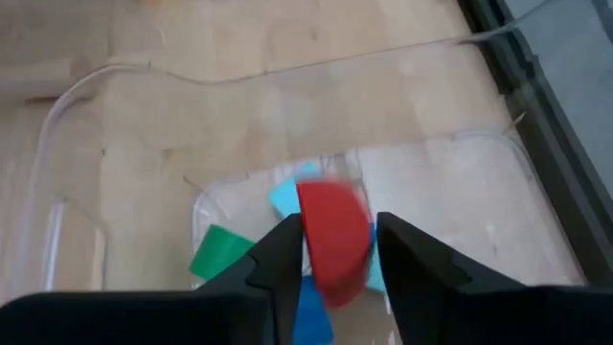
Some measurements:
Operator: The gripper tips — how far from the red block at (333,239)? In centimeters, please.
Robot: 1.3 cm
